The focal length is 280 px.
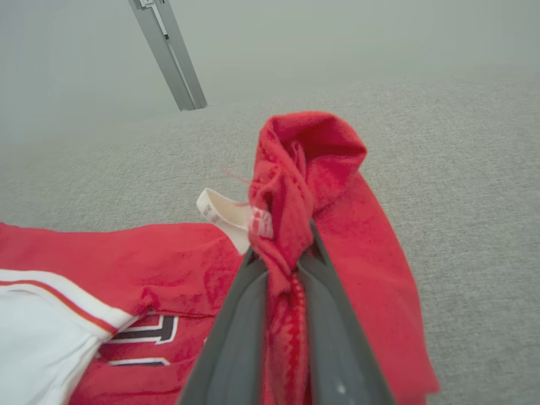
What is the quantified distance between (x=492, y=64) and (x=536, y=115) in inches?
6.08

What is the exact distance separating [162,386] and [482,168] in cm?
25.5

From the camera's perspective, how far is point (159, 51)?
62.8cm

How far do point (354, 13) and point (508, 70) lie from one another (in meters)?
0.355

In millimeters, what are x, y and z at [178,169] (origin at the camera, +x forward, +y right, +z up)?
(276, -90, 32)

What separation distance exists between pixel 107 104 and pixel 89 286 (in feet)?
2.283

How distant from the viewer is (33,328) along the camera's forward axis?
159 mm

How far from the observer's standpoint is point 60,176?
319 mm

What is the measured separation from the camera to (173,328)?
0.157 m

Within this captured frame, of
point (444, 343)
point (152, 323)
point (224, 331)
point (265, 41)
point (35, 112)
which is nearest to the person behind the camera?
point (224, 331)

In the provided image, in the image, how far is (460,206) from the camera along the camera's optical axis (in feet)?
0.608

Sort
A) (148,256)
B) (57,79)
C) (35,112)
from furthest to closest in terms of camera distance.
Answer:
1. (35,112)
2. (57,79)
3. (148,256)

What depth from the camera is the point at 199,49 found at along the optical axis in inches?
24.55

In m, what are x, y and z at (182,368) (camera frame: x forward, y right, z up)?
(0.141, -0.044, -0.084)

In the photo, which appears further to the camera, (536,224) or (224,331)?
(536,224)

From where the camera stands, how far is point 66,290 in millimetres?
172

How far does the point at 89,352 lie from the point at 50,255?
0.093 m

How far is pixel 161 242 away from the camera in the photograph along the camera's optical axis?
19.2cm

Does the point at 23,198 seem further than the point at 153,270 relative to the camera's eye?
Yes

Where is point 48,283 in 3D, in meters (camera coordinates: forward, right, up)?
(0.178, -0.143, -0.053)

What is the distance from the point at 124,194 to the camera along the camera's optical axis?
264mm

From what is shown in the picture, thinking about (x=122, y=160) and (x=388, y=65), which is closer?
(x=122, y=160)

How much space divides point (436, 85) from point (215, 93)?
0.520 meters
